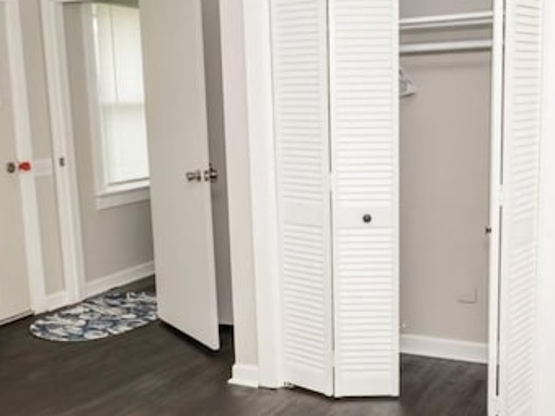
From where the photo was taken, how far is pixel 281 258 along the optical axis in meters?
3.28

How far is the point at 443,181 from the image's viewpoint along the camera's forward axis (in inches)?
137

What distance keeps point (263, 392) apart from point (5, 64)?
108 inches

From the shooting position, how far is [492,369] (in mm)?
2655

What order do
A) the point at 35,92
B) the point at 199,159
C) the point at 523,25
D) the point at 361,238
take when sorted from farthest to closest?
1. the point at 35,92
2. the point at 199,159
3. the point at 361,238
4. the point at 523,25

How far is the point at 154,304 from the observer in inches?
192

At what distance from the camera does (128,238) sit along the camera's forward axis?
18.0 feet

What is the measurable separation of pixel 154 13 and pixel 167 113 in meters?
0.59

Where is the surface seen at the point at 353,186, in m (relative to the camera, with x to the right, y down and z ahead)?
(0.35, -0.10, 3.05)

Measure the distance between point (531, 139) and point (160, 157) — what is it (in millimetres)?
2333

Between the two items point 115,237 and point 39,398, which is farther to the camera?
point 115,237

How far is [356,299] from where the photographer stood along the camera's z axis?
3.13m

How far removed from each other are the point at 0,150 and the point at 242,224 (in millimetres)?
2012

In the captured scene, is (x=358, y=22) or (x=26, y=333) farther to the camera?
(x=26, y=333)

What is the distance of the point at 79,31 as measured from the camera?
4.90 m

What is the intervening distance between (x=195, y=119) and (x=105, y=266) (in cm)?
196

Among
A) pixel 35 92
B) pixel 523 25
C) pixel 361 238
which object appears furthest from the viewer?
pixel 35 92

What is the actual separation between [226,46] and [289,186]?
0.74 meters

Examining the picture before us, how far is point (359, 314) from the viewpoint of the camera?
3.14 metres

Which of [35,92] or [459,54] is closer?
[459,54]

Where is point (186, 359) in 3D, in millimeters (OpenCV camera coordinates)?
(-505, 855, 3827)

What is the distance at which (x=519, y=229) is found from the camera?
8.62 ft

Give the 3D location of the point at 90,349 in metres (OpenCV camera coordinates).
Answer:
(-1.10, 0.84, 4.06)
